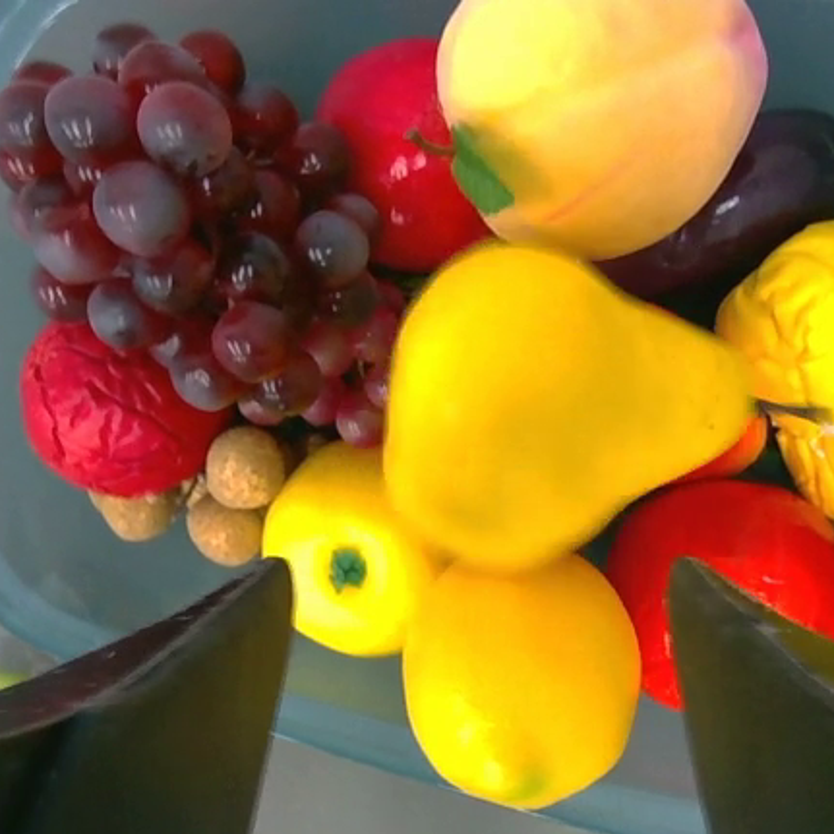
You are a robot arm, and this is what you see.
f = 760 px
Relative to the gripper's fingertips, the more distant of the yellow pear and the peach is the peach.
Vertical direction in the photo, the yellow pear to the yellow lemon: down.
